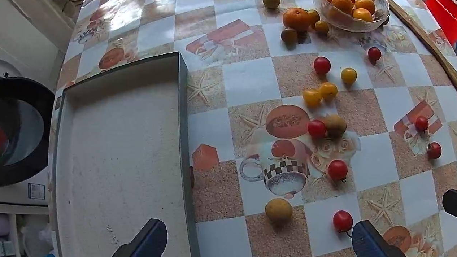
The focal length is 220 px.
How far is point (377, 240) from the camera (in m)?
0.085
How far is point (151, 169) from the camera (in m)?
0.244
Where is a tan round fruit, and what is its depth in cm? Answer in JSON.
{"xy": [278, 210], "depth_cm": 21.8}
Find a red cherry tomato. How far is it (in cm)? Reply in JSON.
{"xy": [341, 220], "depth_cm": 22.1}
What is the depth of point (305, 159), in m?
0.250
